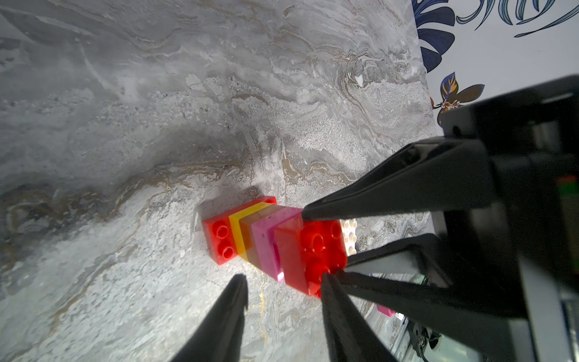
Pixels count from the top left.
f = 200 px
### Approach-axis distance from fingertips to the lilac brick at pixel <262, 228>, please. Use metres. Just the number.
0.039

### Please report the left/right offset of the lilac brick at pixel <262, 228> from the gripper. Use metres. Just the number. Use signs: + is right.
-0.015

